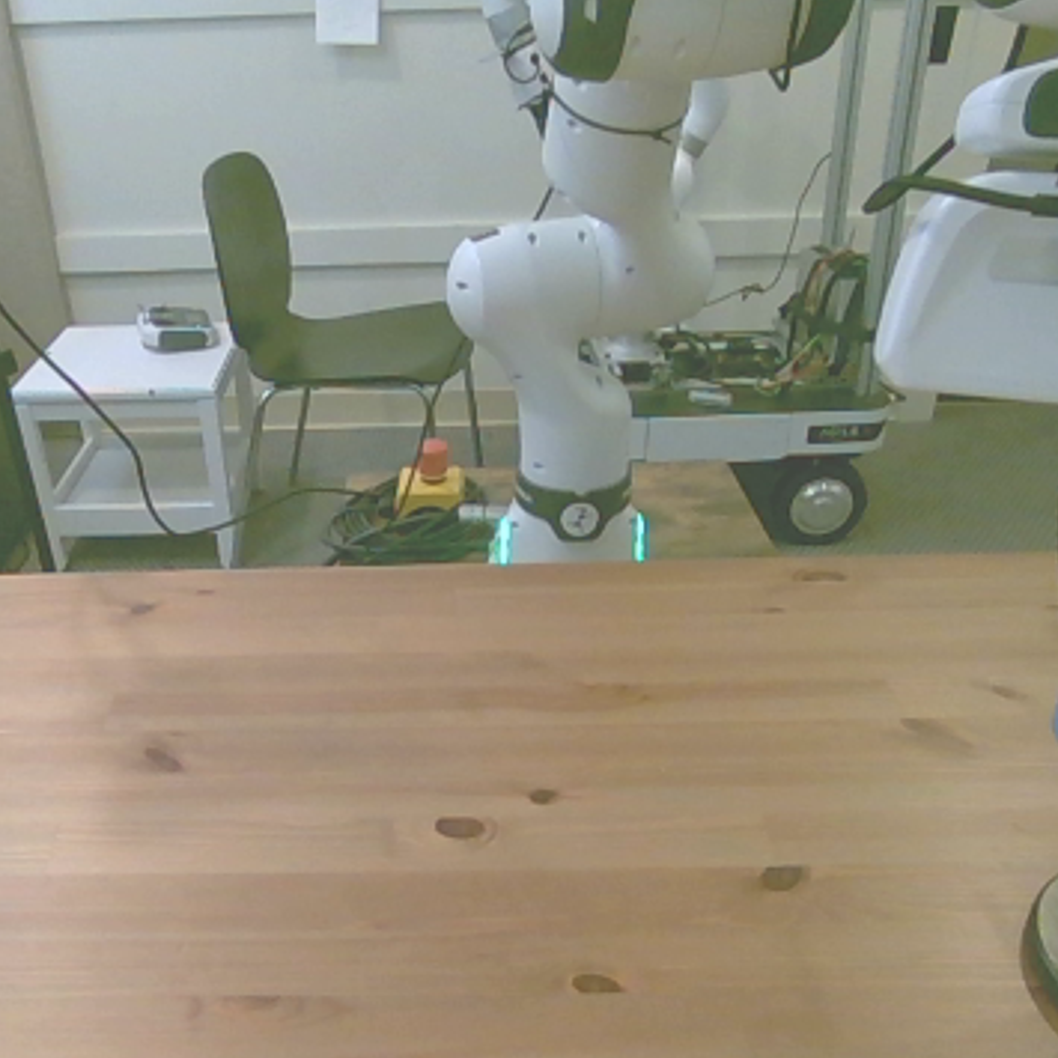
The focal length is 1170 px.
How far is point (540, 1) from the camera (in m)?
0.753
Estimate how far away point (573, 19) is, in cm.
73.9
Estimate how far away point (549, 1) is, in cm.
74.6
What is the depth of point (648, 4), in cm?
73.4
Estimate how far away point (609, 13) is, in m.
0.732
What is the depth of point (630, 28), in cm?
74.2
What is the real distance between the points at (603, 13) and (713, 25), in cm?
7.5
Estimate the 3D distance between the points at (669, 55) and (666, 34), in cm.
1.6
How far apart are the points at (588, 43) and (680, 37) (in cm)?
6.0
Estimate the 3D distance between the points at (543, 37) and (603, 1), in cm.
5.2
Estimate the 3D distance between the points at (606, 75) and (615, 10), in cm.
5.1
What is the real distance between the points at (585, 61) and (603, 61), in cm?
1.2
